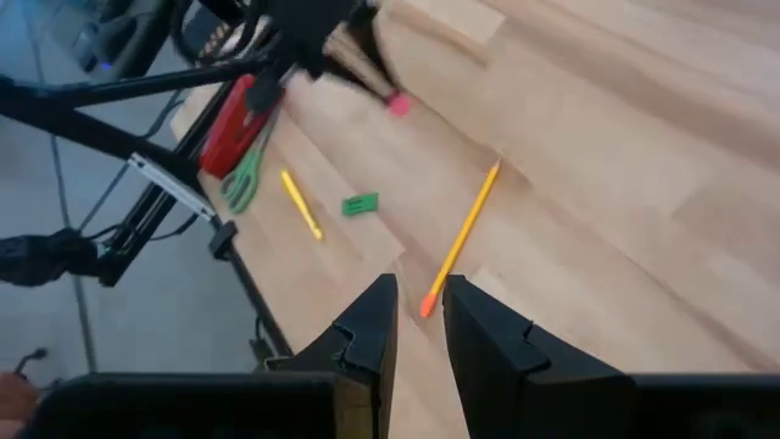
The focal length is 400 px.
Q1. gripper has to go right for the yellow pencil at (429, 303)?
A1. yes

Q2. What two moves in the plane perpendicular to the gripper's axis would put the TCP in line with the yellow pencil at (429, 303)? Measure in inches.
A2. 1.3 in right, 6.6 in down

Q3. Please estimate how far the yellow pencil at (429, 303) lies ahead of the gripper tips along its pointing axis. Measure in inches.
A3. roughly 10.3 in

